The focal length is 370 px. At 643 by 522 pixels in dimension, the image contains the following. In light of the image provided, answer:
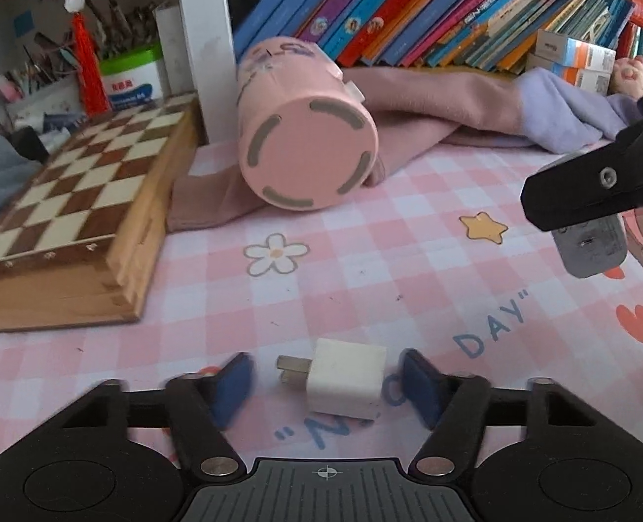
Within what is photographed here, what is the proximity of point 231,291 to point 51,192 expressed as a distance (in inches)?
6.55

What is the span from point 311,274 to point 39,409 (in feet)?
0.587

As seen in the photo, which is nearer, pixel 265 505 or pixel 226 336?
pixel 265 505

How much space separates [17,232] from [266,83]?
0.196m

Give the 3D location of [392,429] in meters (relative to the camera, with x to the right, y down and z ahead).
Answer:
(0.030, 0.071, 0.143)

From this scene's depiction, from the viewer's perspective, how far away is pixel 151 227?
0.216m

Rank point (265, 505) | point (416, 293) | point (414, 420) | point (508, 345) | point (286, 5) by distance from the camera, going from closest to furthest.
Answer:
point (265, 505) < point (414, 420) < point (508, 345) < point (416, 293) < point (286, 5)

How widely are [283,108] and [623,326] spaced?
0.241m

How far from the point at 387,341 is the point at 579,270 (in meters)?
0.097

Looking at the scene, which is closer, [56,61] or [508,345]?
[508,345]

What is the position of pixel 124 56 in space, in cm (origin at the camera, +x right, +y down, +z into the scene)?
(-23.6, -24.5, 34.4)

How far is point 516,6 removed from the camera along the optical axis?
1.172 ft

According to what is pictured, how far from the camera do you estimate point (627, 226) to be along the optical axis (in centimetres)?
23.4

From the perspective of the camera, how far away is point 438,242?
0.227m

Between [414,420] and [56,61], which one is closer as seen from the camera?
[414,420]

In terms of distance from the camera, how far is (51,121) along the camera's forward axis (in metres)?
0.390

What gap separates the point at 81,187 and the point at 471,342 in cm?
26.5

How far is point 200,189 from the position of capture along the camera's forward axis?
0.265m

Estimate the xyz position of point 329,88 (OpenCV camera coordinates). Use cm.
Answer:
(0.4, -10.4, 20.5)

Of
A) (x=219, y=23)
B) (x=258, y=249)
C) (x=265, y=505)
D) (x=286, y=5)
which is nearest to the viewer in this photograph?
(x=265, y=505)

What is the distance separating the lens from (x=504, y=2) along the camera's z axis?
353 millimetres

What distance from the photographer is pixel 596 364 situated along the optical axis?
0.152 m

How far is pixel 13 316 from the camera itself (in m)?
0.174
